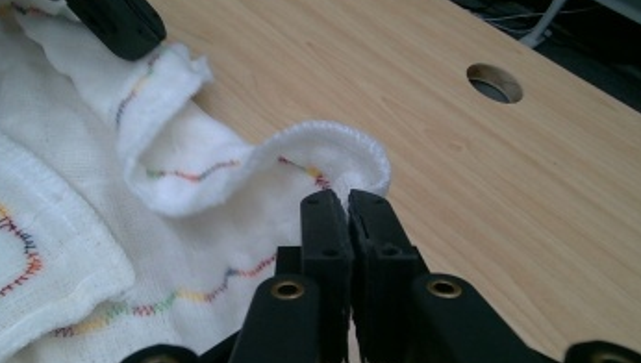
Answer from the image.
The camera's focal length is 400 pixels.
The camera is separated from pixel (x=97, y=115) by 8.5 in.
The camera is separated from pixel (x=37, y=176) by 6.9 in.
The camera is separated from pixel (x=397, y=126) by 11.0 in.
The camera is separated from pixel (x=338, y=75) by 11.9 in.
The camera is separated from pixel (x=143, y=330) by 6.3 in.
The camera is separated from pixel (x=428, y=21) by 15.0 in.
